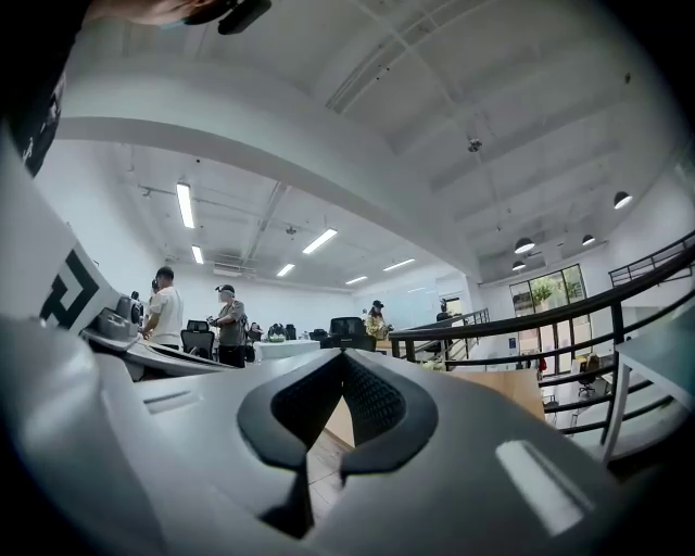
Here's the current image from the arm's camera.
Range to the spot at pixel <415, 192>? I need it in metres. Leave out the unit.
2.46
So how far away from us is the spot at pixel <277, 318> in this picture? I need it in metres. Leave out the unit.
5.88
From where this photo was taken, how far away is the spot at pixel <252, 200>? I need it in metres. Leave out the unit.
2.82
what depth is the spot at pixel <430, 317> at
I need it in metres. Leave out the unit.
5.17
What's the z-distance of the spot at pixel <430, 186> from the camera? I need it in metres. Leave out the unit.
3.11
